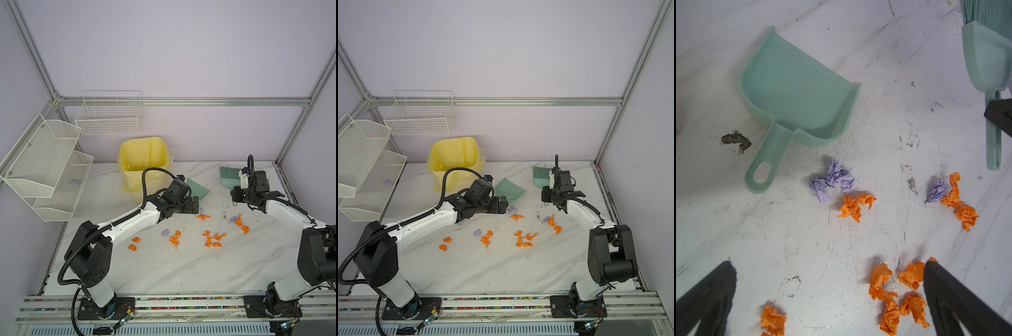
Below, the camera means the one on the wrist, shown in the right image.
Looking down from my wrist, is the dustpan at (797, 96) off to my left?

yes

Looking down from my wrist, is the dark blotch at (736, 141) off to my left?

yes

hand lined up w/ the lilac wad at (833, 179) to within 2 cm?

no

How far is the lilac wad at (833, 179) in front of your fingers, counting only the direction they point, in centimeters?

~14.8 cm

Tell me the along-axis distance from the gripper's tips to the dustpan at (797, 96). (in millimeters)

~214 mm

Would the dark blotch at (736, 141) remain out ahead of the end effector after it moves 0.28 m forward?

no

